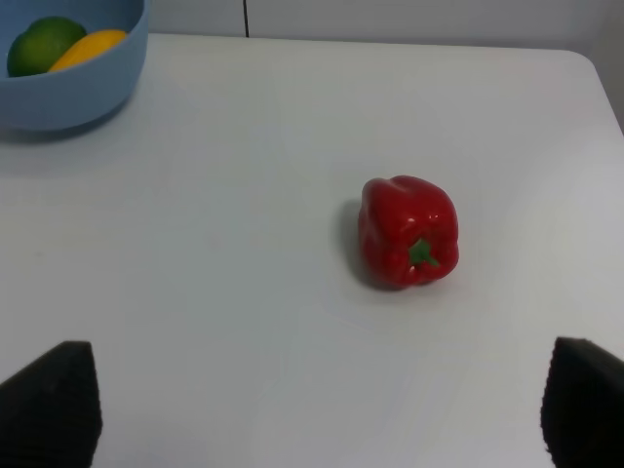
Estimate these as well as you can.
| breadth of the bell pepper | 0.08 metres |
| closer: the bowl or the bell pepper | The bell pepper |
